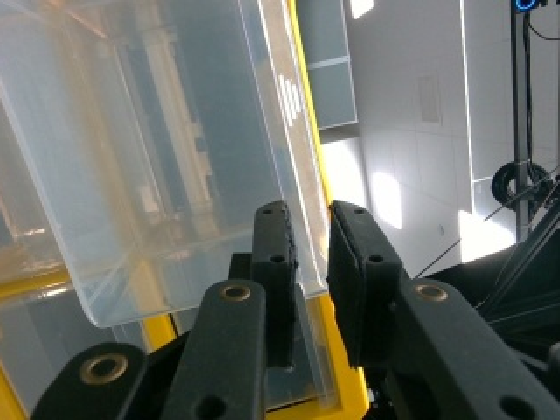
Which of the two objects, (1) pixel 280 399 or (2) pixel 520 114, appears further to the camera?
(2) pixel 520 114

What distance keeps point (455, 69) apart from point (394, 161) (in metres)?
1.036

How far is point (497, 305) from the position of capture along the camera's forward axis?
138.1 centimetres

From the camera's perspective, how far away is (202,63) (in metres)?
0.170

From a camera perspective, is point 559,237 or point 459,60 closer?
point 559,237

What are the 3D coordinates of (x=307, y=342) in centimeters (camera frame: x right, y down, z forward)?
(1.5, 7.5, 21.6)

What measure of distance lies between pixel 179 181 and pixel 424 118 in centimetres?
260.5

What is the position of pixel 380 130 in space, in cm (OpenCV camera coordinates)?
(80.8, -64.2, 306.8)

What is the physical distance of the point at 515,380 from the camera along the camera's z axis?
0.170ft

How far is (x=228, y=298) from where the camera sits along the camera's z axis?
71mm

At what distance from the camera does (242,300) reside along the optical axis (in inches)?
2.77

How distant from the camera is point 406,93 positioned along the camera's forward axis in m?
2.614

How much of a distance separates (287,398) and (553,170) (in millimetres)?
1692

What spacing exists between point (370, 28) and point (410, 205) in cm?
135.8

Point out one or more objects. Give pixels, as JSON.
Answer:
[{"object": "clear plastic drawer", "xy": [142, 149]}]

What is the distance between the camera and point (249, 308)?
0.222ft

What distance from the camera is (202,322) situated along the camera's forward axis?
0.064 metres

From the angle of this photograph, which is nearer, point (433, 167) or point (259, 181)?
point (259, 181)
